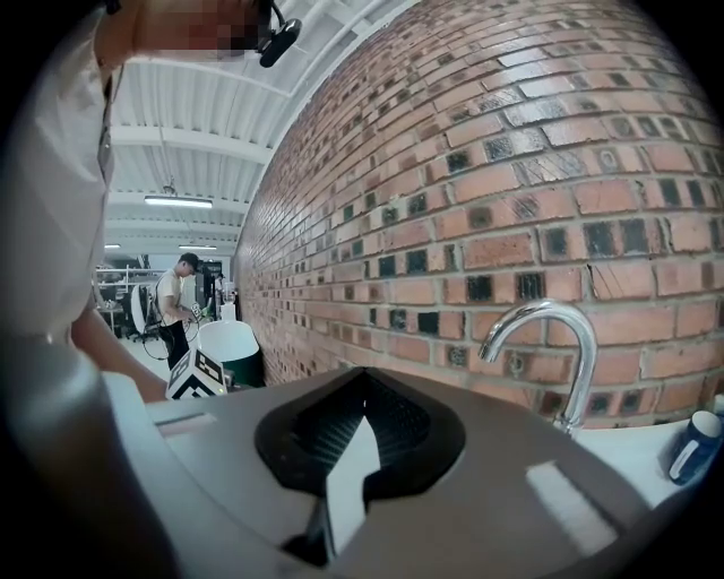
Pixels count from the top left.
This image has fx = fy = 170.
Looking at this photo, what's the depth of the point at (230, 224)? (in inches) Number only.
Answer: 144.0
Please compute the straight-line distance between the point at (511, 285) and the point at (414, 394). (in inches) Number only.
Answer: 10.0
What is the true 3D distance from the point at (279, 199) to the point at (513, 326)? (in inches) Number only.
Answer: 52.3
